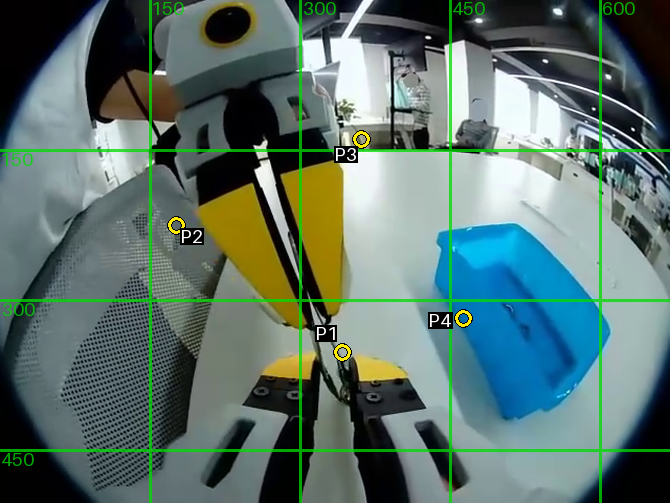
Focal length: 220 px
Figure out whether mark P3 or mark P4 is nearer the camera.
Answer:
mark P4
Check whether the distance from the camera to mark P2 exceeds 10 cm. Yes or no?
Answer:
yes
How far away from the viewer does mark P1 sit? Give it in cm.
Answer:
15.6 cm
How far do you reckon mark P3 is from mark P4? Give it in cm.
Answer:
301.9 cm
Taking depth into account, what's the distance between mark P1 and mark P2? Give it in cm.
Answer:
23.6 cm
